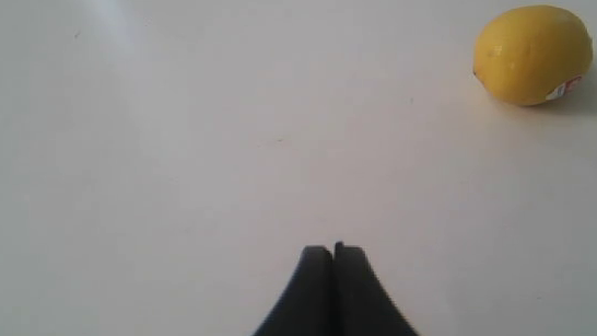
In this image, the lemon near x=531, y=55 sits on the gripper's right.
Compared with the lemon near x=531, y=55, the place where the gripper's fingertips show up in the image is lower.
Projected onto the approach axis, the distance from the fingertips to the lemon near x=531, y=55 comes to 0.179 m.
